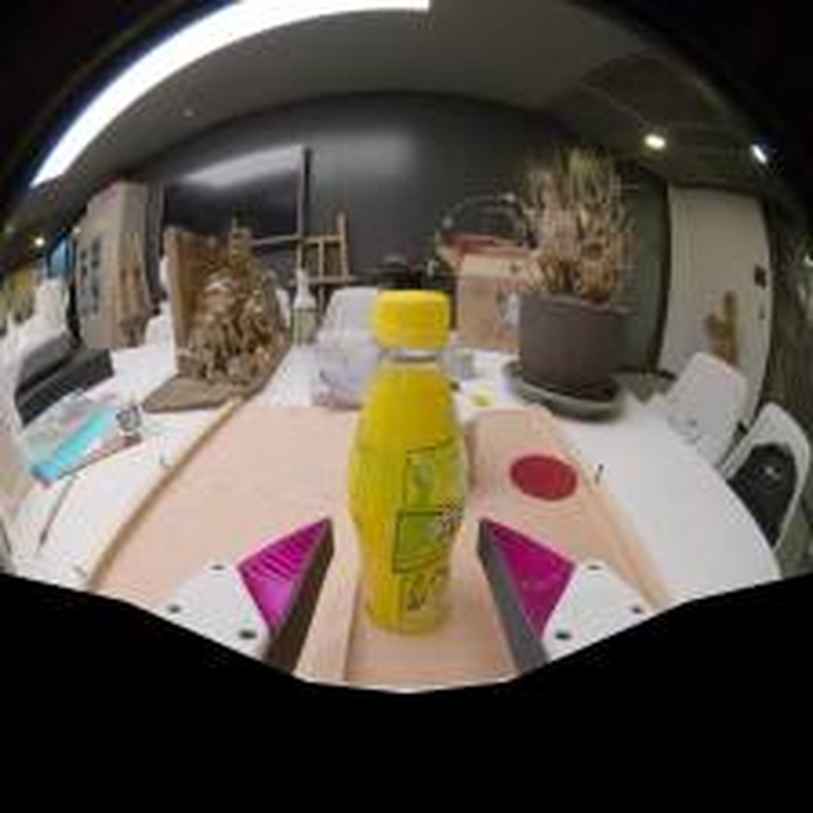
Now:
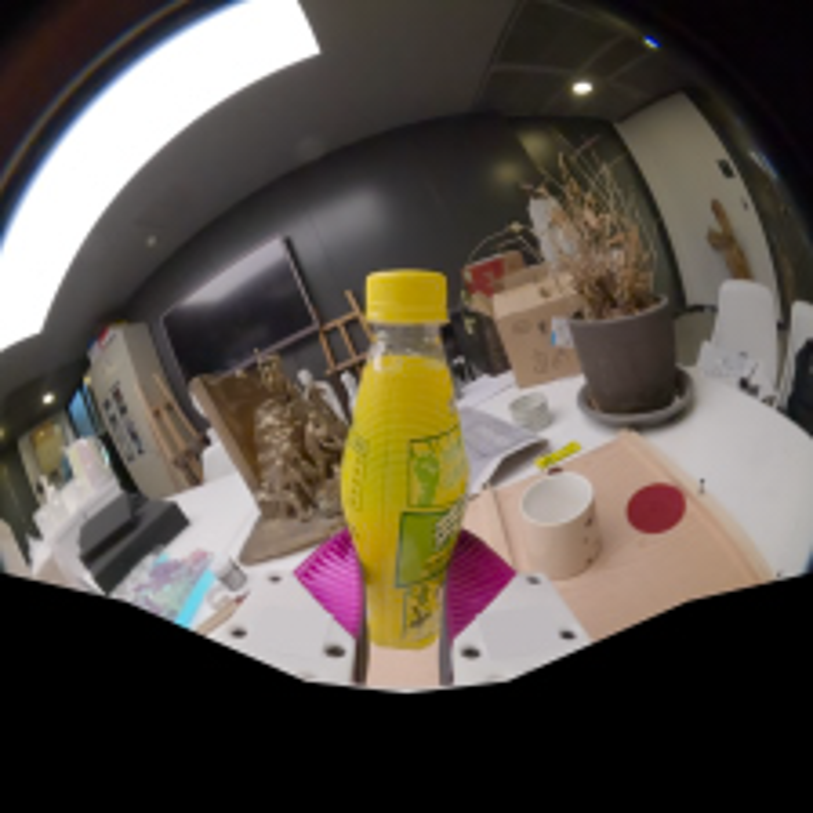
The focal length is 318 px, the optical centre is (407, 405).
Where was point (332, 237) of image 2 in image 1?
[349, 163]
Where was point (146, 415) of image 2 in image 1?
[113, 273]
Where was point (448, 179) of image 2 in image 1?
[482, 156]
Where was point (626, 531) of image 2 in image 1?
[503, 483]
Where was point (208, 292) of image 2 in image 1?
[216, 174]
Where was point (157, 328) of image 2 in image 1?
[156, 194]
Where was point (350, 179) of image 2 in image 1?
[392, 120]
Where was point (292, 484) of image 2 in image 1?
[213, 344]
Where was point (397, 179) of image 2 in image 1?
[435, 137]
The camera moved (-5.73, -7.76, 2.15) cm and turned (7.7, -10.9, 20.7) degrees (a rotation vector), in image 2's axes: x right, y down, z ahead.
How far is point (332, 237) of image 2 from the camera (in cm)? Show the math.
In image 1: (349, 163)
Lens distortion: too large to triangulate
Estimated depth ≈ 228.1 cm
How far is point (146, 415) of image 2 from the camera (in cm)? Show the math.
In image 1: (113, 273)
Lens distortion: too large to triangulate
Estimated depth ≈ 213.7 cm
